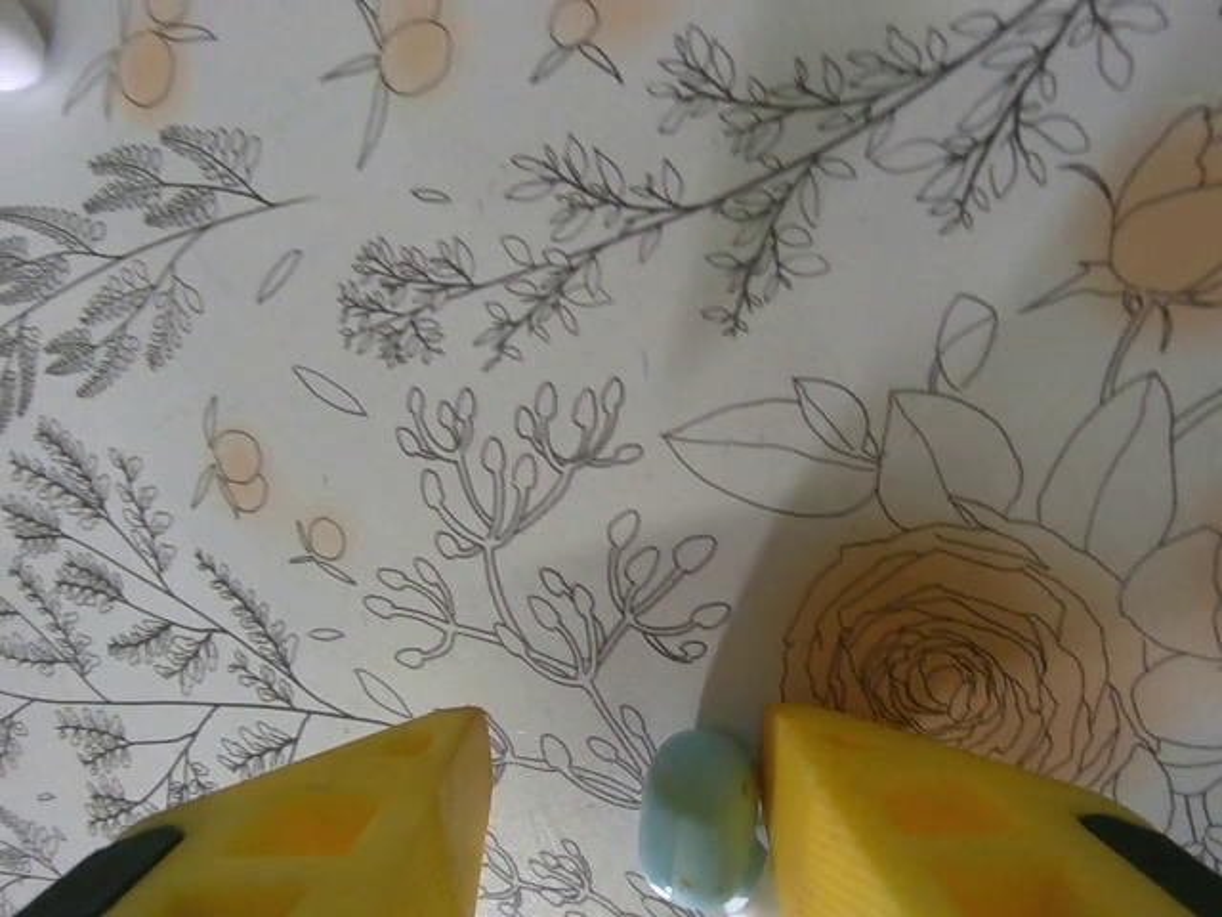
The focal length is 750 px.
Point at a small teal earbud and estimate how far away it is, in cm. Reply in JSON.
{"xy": [701, 851], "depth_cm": 9.3}
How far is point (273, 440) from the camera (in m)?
0.116
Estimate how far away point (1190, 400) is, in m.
0.076
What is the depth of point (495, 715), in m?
0.110
